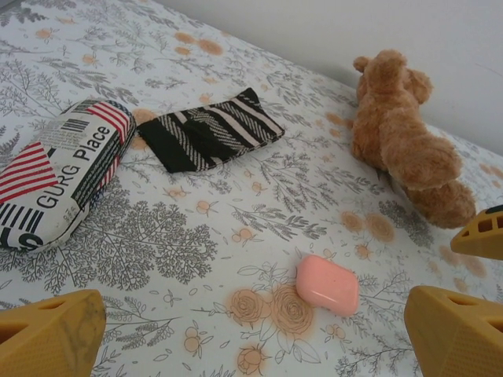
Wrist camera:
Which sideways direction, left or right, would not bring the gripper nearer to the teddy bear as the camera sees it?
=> left
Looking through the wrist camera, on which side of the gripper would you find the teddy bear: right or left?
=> right
